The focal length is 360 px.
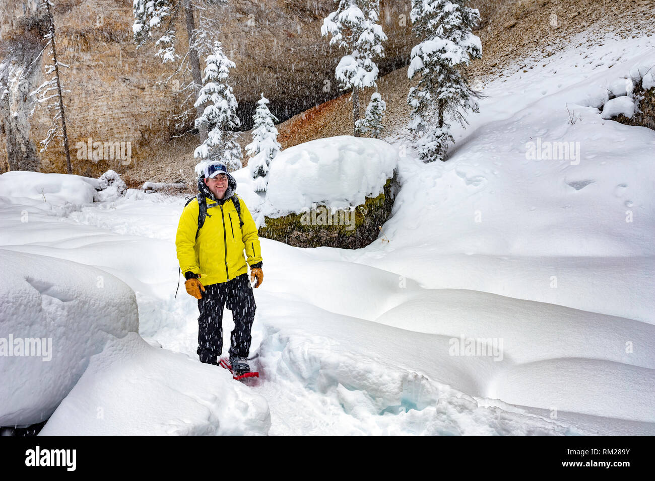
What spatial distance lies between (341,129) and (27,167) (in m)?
18.7

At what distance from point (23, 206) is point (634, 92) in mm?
17881

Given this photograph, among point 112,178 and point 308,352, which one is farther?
point 112,178

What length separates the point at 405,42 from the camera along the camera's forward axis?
73.7 feet

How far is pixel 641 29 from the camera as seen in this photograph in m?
13.1

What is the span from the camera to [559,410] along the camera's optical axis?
2801mm

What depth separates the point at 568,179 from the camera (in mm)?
8195

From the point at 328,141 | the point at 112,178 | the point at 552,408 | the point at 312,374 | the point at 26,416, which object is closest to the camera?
the point at 26,416

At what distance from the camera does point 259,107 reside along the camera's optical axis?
14492 millimetres

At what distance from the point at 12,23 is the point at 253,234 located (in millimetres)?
28554

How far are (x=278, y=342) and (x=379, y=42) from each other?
43.3 ft

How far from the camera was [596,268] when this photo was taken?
5.35m

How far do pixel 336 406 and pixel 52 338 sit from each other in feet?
7.31

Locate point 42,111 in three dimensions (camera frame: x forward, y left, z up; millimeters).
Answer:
(21219, 16696, 7560)

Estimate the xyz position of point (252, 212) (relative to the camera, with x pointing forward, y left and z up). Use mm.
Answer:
(9180, 1893, 708)

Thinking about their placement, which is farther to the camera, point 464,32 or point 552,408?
point 464,32

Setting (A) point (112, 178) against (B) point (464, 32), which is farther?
(A) point (112, 178)

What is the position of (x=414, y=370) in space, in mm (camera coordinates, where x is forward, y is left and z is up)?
(3232, -774, -1156)

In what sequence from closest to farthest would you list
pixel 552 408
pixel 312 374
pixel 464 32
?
pixel 552 408, pixel 312 374, pixel 464 32

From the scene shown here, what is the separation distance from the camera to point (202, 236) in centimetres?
371

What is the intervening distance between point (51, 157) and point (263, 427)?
25371 millimetres

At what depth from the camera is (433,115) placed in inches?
507

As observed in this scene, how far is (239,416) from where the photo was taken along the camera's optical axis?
8.26 feet
